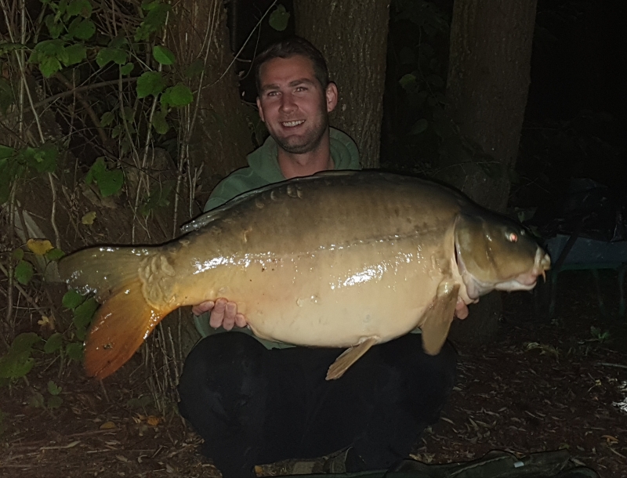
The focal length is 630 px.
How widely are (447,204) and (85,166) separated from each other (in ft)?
4.47

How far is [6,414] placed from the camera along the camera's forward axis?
7.96ft

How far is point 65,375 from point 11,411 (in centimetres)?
24

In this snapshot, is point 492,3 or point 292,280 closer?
point 292,280

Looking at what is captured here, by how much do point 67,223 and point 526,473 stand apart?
1.78m

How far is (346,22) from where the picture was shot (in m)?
2.40

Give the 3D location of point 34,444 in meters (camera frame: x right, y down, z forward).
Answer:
(-1.01, 0.74, 2.28)

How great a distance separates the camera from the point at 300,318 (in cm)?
163

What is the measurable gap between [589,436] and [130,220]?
1.96 metres

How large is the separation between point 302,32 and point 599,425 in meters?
1.98

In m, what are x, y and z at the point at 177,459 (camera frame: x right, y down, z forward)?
(-0.49, 0.79, 2.28)

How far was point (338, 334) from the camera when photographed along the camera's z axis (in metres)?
1.65

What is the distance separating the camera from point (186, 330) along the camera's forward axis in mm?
2373

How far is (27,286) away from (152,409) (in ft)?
2.72

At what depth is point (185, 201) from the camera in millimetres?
2293

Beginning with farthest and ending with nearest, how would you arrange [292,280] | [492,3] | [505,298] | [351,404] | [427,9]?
[505,298] > [427,9] > [492,3] > [351,404] > [292,280]

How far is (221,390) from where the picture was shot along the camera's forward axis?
1.77 m

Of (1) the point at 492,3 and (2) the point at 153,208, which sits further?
(1) the point at 492,3

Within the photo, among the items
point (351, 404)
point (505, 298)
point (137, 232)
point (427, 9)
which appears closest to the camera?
point (351, 404)

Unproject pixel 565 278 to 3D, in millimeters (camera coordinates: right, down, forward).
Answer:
(1880, 295, 4727)

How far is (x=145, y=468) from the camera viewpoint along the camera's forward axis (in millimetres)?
2211

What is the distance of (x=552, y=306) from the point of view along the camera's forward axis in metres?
3.72

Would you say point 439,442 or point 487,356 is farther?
point 487,356
